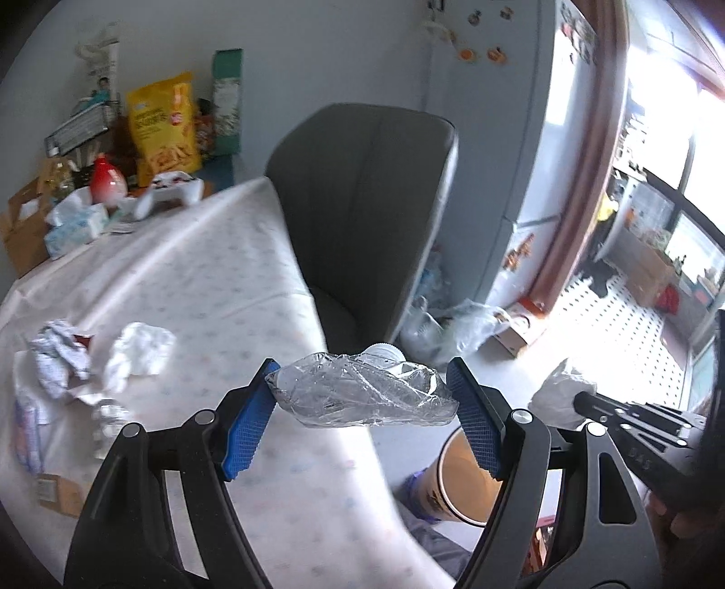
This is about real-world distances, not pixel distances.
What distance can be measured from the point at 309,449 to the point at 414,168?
1.395 ft

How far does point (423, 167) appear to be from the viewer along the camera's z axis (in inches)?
16.22

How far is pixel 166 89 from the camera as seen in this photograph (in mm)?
415

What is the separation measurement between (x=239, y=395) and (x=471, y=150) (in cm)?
101.7

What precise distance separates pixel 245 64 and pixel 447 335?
3.804ft

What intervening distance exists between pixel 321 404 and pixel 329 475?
8.8 cm

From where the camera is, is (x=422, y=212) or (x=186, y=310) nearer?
(x=186, y=310)

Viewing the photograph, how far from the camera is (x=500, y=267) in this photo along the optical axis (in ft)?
2.989

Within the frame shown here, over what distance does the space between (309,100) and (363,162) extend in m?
0.492

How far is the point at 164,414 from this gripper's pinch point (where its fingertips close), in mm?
168

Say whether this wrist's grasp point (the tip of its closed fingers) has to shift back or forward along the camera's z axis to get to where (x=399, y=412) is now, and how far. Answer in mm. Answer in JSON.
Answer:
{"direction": "back", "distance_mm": 31}

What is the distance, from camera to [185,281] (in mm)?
276

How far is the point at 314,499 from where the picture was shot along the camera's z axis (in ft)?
0.443

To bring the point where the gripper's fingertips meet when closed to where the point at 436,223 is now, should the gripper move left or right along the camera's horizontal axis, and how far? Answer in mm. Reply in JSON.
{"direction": "right", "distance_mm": 108}

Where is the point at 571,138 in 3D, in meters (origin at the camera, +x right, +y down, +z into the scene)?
(0.750, -0.546, 0.677)

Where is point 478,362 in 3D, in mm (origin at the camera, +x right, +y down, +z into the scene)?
(489, 306, 1081)

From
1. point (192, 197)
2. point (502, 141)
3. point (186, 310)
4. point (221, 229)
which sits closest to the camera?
point (186, 310)

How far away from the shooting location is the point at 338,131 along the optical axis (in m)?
0.553

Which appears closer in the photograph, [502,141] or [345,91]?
[502,141]

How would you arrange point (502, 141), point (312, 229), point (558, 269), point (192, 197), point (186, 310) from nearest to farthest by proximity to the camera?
point (186, 310)
point (192, 197)
point (312, 229)
point (502, 141)
point (558, 269)

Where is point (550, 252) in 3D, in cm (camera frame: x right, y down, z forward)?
(88.0, -17.9, 108.5)

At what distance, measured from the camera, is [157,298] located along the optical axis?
0.824 feet

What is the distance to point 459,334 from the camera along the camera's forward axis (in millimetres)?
921

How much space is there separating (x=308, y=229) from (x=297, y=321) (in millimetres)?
446

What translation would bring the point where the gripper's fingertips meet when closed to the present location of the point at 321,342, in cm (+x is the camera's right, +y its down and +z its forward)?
(-3.7, 1.2, 11.5)

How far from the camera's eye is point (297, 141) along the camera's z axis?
1.924 feet

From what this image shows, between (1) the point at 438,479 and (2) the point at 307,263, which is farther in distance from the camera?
(2) the point at 307,263
